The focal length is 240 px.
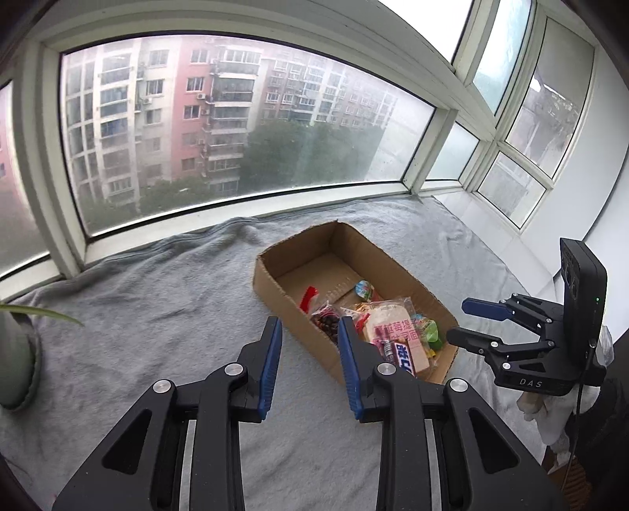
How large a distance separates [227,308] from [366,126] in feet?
1.512

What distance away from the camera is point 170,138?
10.22 inches

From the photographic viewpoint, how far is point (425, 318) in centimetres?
32.0

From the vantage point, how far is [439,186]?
0.894m

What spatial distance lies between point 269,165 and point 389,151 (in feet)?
1.174

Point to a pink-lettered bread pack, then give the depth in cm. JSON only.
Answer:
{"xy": [393, 326], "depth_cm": 27.3}

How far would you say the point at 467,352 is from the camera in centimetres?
32.8

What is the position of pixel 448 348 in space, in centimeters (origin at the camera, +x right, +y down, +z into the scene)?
(18.7, 11.6, 27.3)

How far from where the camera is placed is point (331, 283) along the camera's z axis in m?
0.357

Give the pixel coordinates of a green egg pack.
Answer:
(431, 334)

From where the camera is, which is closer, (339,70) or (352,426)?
(352,426)

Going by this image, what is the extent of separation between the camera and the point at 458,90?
42.5 centimetres

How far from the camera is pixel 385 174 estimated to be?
642 mm

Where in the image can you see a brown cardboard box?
[275, 271]

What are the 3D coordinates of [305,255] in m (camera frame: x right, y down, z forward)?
(-0.007, -0.010, 0.360)

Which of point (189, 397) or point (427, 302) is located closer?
point (189, 397)

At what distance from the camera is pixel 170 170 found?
0.958 ft

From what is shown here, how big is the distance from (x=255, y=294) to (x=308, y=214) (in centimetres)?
22.3

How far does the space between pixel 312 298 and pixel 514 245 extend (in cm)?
109.3

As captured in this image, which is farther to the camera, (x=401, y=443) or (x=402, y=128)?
(x=402, y=128)
